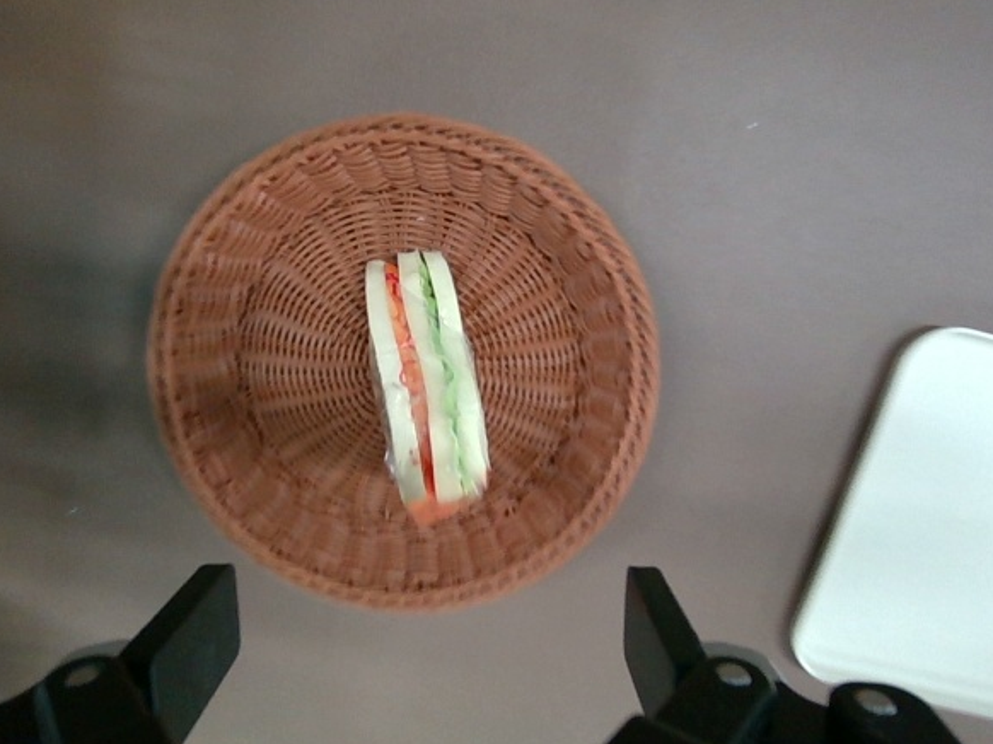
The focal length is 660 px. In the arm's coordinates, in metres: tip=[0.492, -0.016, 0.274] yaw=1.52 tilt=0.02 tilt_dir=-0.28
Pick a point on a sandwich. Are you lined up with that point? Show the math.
Sandwich: pixel (425, 383)
Where the gripper would land: (461, 400)
Error right in the image ≈ -0.018 m
Error up in the image ≈ 0.009 m
Image right, in the arm's axes = (cos(yaw), sin(yaw)) = (cos(1.52), sin(1.52)) = (0.051, 0.999)
Image up, in the arm's axes = (-sin(yaw), cos(yaw)) = (-0.999, 0.051)
Move = error right × image right + error up × image up = -0.018 × (0.051, 0.999) + 0.009 × (-0.999, 0.051) = (-0.010, -0.018) m
Goal = tip + move = (0.492, -0.016) + (-0.010, -0.018) = (0.482, -0.034) m
Length of the move = √((-0.010)² + (-0.018)²) = 0.021 m
Lined up (within 0.02 m)? 0.021 ≥ 0.02, so no
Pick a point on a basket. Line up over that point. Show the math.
Basket: pixel (277, 389)
Where the gripper would land: (461, 400)
Error right in the image ≈ -0.122 m
Error up in the image ≈ -0.012 m
Image right, in the arm's axes = (cos(yaw), sin(yaw)) = (cos(1.52), sin(1.52)) = (0.051, 0.999)
Image up, in the arm's axes = (-sin(yaw), cos(yaw)) = (-0.999, 0.051)
Move = error right × image right + error up × image up = -0.122 × (0.051, 0.999) + (-0.012) × (-0.999, 0.051) = (0.006, -0.122) m
Goal = tip + move = (0.492, -0.016) + (0.006, -0.122) = (0.498, -0.138) m
Length of the move = √(0.006² + (-0.122)²) = 0.122 m
Lined up to begin with (within 0.02 m)? 0.122 ≥ 0.02, so no
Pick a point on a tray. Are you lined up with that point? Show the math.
Tray: pixel (934, 528)
Where the gripper would land: (461, 400)
Error right in the image ≈ 0.323 m
Error up in the image ≈ -0.117 m
Image right, in the arm's axes = (cos(yaw), sin(yaw)) = (cos(1.52), sin(1.52)) = (0.051, 0.999)
Image up, in the arm's axes = (-sin(yaw), cos(yaw)) = (-0.999, 0.051)
Move = error right × image right + error up × image up = 0.323 × (0.051, 0.999) + (-0.117) × (-0.999, 0.051) = (0.133, 0.317) m
Goal = tip + move = (0.492, -0.016) + (0.133, 0.317) = (0.625, 0.301) m
Length of the move = √(0.133² + 0.317²) = 0.344 m
Lined up (within 0.02 m)? 0.344 ≥ 0.02, so no
